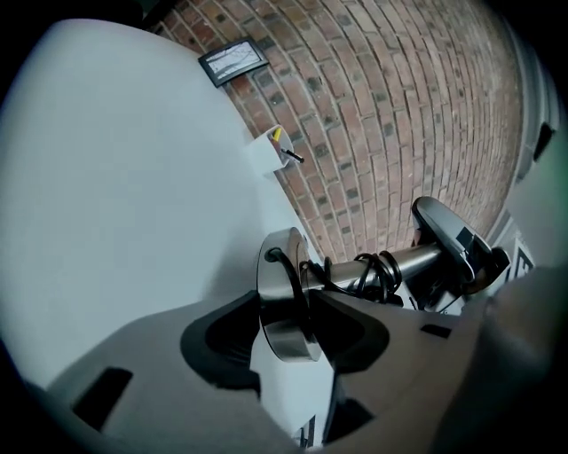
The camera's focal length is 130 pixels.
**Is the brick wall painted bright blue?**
No, the bricks are a reddish-brown colour.

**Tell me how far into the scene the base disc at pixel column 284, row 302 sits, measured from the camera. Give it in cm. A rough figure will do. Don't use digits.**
Nine centimetres.

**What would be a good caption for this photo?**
A gripper at the round metal base of a stand with a cord wound around its pole, beside a white surface and a brick wall.

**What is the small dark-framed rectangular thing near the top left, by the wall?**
It looks like a dark-framed picture or screen showing a pale image.

